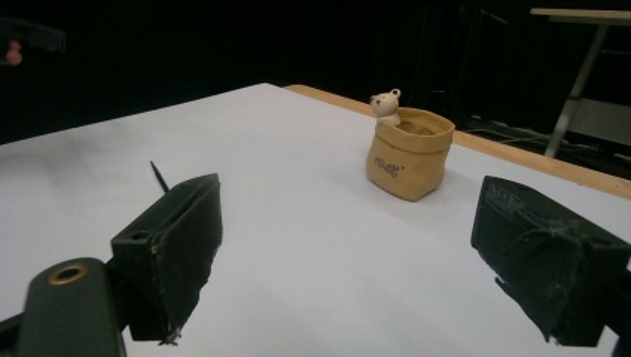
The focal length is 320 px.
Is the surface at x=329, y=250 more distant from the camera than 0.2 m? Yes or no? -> yes
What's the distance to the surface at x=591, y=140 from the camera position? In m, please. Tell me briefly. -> Maybe 1.701 m.
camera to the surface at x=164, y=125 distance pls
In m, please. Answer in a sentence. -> It's roughly 0.529 m from the lens.
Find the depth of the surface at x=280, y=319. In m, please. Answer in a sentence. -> Its depth is about 0.229 m.
